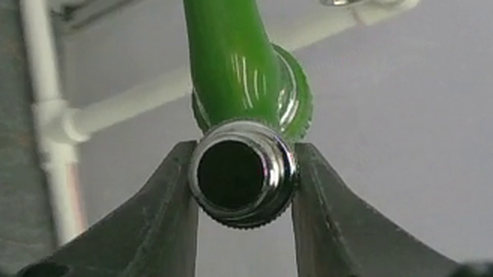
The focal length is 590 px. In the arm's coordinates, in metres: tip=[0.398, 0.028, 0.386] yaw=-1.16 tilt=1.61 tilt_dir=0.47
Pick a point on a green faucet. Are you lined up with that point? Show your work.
Green faucet: at (245, 77)
Spot straight below the gripper: left of the image
Gap right in the image ≈ -0.010 m, ignoring height (the point only appears right of the landing spot because of the viewpoint)
Gap up in the image ≈ 0.014 m
Image right, in the arm's axes = (cos(yaw), sin(yaw)) = (cos(-1.16), sin(-1.16)) = (0.399, -0.917)
Image up, in the arm's axes = (-sin(yaw), cos(yaw)) = (0.917, 0.399)
Move = gap right × image right + gap up × image up = -0.010 × (0.399, -0.917) + 0.014 × (0.917, 0.399) = (0.009, 0.015) m
Goal = tip + move = (0.398, 0.028) + (0.009, 0.015) = (0.407, 0.043) m
Length of the move = √(0.009² + 0.015²) = 0.017 m
Lined up (within 0.02 m)? 0.017 < 0.02, so yes
